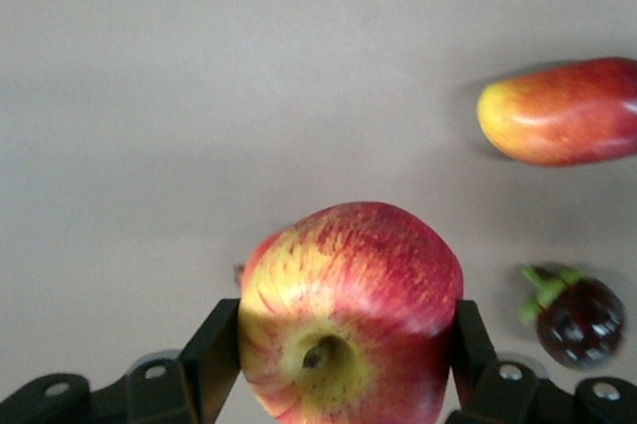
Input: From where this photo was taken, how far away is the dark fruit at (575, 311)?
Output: 0.317 m
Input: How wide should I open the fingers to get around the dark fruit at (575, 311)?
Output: 0.065 m
